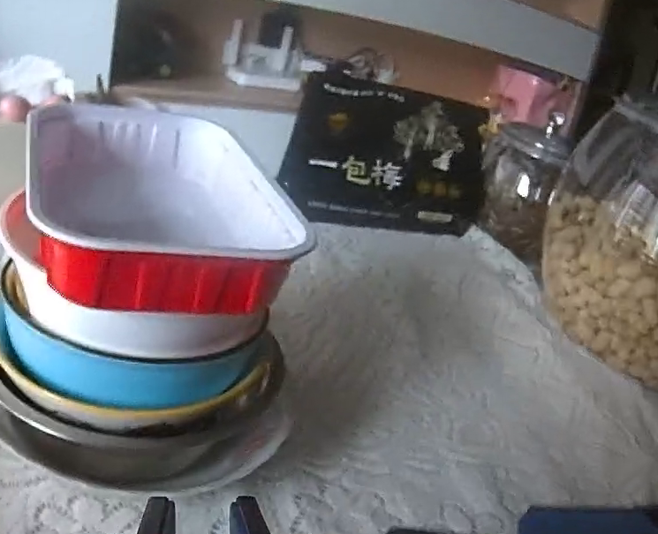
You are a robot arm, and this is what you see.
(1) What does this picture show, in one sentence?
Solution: A stack of bowls and a foil tray sits on a white textured tablecloth, with a black box and glass jars behind and to the right.
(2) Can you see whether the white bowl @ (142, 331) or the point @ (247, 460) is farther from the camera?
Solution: The point @ (247, 460) sits farther back.
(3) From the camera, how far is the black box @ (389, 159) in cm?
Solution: 74.9 cm.
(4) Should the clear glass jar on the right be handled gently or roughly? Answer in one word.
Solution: Gently
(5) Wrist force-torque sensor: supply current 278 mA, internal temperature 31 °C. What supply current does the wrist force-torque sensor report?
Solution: 278 mA
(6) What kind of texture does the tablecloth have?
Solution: It has a raised, lace-like pattern.
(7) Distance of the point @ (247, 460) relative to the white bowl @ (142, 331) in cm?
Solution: Close to 9.8 cm.
